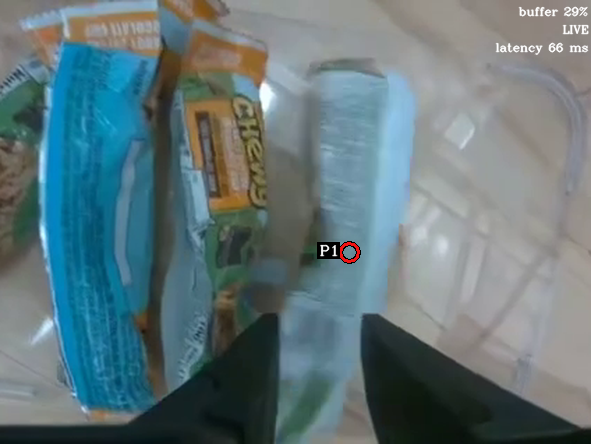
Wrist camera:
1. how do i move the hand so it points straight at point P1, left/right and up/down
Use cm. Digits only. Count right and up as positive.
[+1.2, +0.5]
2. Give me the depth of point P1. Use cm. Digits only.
14.5
